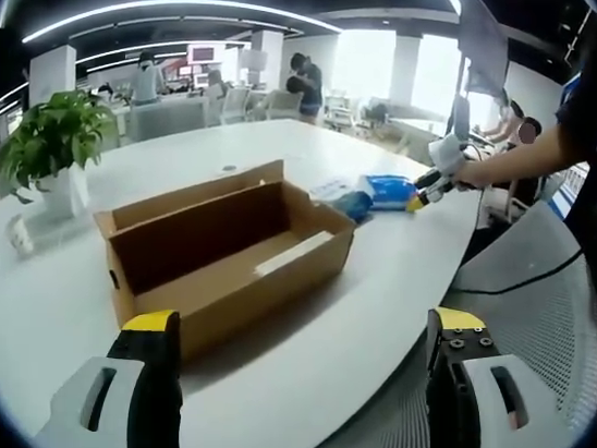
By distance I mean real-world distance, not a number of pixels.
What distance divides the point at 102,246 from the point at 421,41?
18.828 feet

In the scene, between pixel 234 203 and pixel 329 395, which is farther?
pixel 234 203

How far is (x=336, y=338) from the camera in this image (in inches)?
9.97

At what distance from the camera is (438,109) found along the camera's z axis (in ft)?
12.28

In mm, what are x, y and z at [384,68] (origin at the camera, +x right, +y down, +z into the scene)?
(1935, -3492, 4078)

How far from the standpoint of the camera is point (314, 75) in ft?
8.66

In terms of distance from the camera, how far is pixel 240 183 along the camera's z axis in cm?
48.9

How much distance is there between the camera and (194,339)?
0.19 meters

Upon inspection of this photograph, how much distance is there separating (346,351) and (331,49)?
6.28m

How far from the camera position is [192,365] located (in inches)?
7.92

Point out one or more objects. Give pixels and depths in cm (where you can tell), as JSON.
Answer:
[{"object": "white round table", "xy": [40, 321]}, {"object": "cardboard shoe box", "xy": [226, 255], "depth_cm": 34.8}, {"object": "potted plant", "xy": [51, 141]}]

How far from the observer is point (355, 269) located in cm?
35.2

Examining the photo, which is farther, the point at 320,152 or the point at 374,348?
the point at 320,152

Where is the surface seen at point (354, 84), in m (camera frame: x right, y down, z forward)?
(1.329, -3.282, 4.630)

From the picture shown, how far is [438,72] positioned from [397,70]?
3.178 feet

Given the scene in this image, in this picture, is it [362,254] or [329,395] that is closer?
[329,395]

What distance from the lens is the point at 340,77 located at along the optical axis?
4750mm

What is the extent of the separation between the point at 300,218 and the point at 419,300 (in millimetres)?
234
